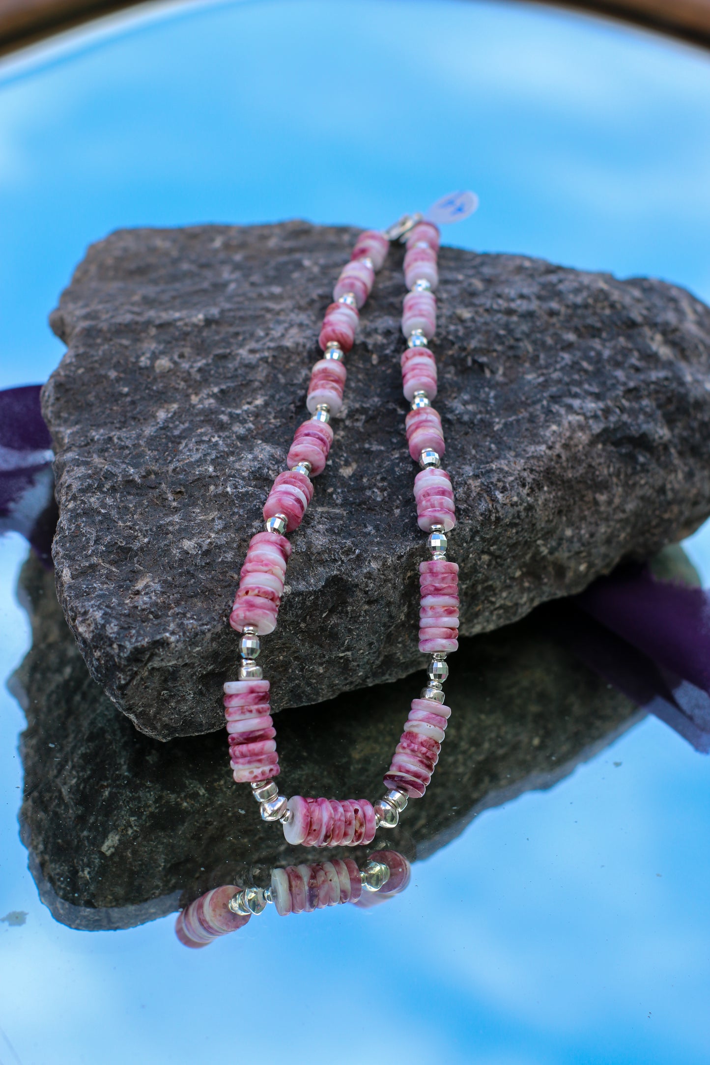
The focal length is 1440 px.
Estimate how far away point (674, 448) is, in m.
0.336
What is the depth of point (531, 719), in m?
0.316
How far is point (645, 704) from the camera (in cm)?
32.4
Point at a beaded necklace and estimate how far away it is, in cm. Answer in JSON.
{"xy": [288, 518], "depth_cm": 29.3}
